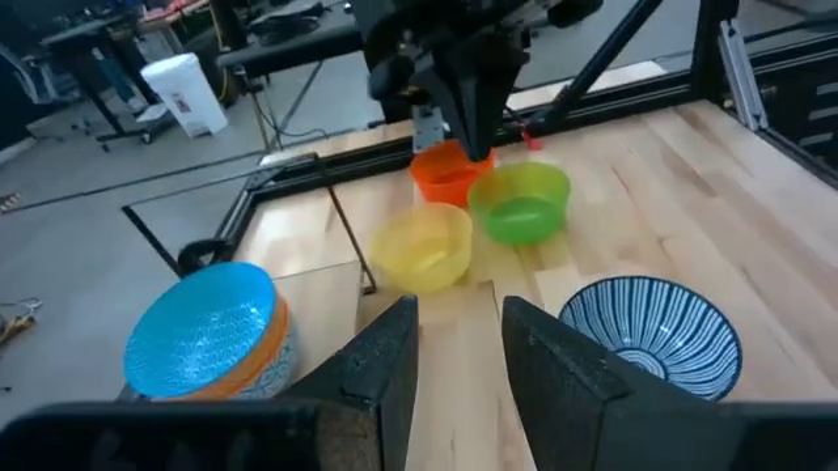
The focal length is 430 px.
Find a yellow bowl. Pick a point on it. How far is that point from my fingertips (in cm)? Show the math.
Where the fingertips would meet: pixel (462, 314), depth: about 11.0 cm
Yellow bowl: pixel (422, 249), depth: about 53.0 cm
Ahead = object depth - fingertip depth = 53.0 - 11.0 = 42.0 cm
Right of the fingertips: about -1.1 cm
Down from the fingertips: about -0.8 cm
Distance = sqrt(ahead^2 + right^2 + down^2) = sqrt(42.0^2 + (-1.1)^2 + (-0.8)^2) = 42.0 cm
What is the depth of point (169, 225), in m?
2.72
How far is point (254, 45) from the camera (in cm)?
103.8
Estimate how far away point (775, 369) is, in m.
0.33
